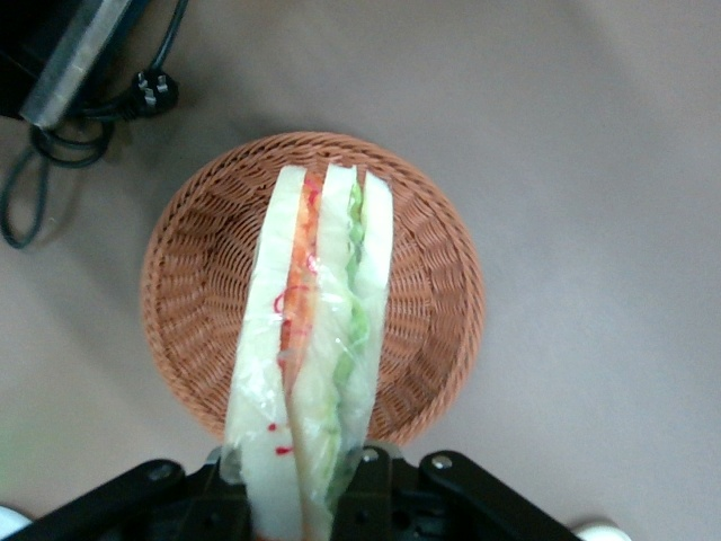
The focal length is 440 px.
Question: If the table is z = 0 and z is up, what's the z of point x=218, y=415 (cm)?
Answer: Its height is 4.9cm.

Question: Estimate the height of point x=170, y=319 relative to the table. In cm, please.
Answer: Its height is 4.2cm.

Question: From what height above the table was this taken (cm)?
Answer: The camera is at 41.1cm.

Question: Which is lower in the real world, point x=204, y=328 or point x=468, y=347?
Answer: Point x=204, y=328 is lower.

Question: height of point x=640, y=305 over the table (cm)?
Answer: It's 0.0cm up.

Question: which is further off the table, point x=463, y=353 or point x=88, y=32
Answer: Point x=88, y=32 is higher.

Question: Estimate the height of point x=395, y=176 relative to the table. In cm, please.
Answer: It's 5.3cm up.

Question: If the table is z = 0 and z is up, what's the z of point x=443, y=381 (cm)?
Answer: Its height is 4.2cm.

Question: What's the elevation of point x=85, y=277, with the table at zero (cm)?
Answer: It's 0.0cm up.

